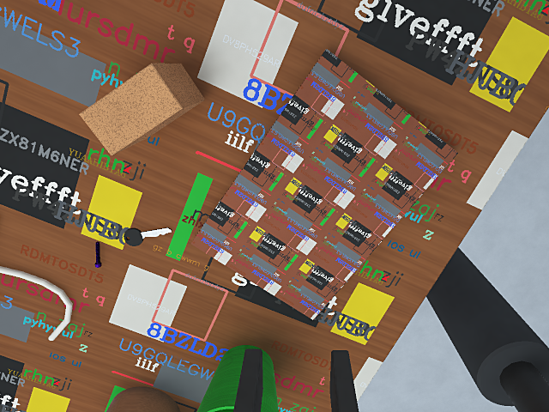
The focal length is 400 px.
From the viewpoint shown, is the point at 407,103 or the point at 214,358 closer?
the point at 407,103

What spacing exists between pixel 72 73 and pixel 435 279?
1.335 feet

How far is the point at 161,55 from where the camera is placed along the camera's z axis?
1.189ft

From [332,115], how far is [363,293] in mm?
195

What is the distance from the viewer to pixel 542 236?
3.869 feet

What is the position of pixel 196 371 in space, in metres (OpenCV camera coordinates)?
(-0.090, 0.193, 0.475)

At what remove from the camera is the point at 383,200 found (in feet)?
1.252

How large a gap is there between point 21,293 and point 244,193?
274 millimetres

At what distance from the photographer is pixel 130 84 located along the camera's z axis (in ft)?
0.965

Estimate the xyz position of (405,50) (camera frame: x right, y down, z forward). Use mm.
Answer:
(115, -137, 350)

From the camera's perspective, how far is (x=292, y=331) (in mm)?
452

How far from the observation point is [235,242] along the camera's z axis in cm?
40.4

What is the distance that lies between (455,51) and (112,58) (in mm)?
303

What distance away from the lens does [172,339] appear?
46.2cm

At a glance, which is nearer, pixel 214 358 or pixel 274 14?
pixel 274 14

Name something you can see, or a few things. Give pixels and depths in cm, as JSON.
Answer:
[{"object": "cup", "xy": [229, 381], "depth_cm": 39.8}, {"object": "bolt", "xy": [98, 256], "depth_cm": 42.6}, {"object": "book", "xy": [322, 188], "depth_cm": 38.1}, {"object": "box", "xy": [141, 106], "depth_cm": 29.9}, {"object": "key", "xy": [140, 235], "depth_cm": 41.8}]

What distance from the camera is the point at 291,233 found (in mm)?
398
